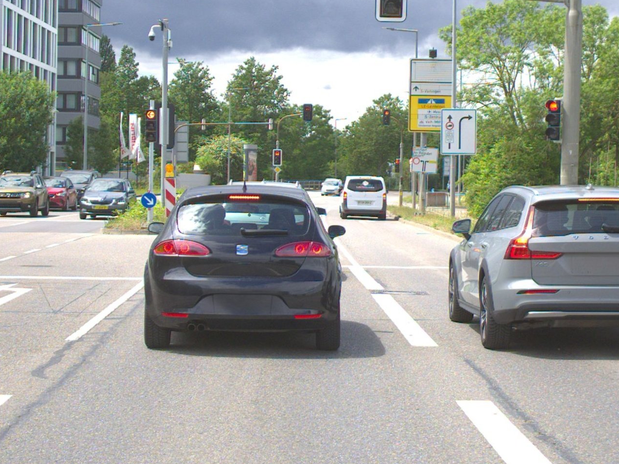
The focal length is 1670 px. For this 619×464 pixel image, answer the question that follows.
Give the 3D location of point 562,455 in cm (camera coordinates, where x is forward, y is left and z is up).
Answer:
(948, -144, -126)

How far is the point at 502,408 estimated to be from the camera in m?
11.4

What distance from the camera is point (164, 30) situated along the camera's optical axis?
5130cm

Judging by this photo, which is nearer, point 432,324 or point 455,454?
point 455,454

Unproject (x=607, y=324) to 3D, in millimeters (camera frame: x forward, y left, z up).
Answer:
(14095, -2517, -776)

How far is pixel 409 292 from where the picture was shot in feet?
75.1

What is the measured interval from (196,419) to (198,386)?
5.54 feet

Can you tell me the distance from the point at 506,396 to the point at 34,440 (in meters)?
3.82

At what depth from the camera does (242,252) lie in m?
13.9

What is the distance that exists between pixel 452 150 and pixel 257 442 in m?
55.4

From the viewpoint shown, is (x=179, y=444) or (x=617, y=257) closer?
(x=179, y=444)

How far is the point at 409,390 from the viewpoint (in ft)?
40.4

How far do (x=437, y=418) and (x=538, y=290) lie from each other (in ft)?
11.7

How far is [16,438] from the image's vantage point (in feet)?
32.3

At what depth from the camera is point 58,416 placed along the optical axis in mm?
10655

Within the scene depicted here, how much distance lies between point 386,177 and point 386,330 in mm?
53035

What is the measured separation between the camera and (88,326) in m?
16.9

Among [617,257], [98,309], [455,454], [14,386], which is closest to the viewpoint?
[455,454]

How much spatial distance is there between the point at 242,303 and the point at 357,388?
6.26ft

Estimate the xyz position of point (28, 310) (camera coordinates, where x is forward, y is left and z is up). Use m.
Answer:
(18.75, 3.16, -0.88)

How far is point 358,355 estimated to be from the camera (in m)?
14.7

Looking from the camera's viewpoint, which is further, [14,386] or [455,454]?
[14,386]

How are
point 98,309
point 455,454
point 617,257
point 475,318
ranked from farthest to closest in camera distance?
point 98,309, point 475,318, point 617,257, point 455,454
